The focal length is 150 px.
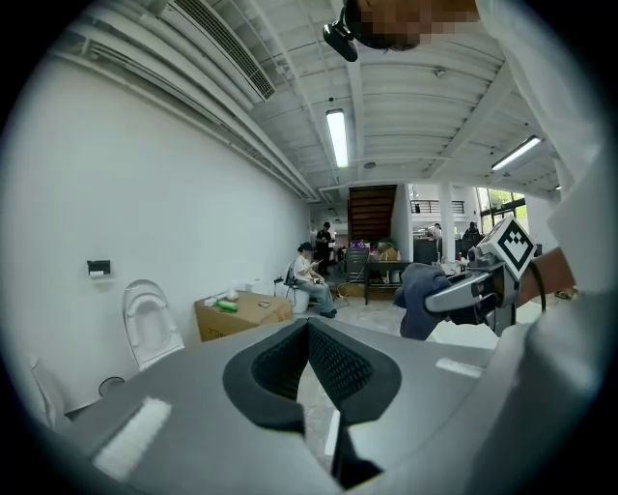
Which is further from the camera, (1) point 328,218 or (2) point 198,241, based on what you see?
(1) point 328,218

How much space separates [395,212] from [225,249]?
13.638ft

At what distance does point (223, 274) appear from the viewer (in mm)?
1541

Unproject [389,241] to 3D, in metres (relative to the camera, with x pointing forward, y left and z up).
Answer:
(3.621, -2.179, 0.143)

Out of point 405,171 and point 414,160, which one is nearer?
point 414,160

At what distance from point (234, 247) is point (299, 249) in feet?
3.775

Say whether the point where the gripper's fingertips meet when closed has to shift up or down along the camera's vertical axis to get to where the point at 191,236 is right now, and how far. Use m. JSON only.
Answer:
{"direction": "up", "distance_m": 0.151}

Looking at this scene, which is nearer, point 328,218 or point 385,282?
point 385,282

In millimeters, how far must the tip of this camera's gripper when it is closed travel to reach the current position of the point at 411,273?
180

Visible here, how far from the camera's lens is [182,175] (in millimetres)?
1029

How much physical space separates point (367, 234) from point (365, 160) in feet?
9.425

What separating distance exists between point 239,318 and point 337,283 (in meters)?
2.714

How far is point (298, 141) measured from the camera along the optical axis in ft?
6.729

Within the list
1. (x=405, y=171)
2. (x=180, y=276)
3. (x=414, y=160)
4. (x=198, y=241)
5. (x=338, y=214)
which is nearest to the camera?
(x=180, y=276)

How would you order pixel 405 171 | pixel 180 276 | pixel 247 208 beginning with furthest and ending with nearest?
pixel 405 171 → pixel 247 208 → pixel 180 276

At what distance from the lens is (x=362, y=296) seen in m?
3.103

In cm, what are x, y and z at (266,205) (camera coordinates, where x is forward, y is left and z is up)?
(242.1, 71.8, 71.3)

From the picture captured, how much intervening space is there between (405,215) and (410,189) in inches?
26.16

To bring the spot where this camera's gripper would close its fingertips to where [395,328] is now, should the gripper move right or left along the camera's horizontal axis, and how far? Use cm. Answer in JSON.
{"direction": "right", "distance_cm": 120.4}

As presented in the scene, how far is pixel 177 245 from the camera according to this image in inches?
40.86

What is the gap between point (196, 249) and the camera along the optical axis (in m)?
1.227

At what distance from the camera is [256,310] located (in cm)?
112.3

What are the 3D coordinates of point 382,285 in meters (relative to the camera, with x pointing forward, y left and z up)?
(2.780, -1.542, -0.813)

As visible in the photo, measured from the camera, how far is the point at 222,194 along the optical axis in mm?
1526

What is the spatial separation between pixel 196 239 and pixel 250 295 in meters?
0.814

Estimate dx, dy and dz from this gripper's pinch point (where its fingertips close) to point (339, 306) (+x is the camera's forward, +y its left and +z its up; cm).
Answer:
(252.5, -58.2, -110.2)

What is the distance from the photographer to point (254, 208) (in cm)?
210.5
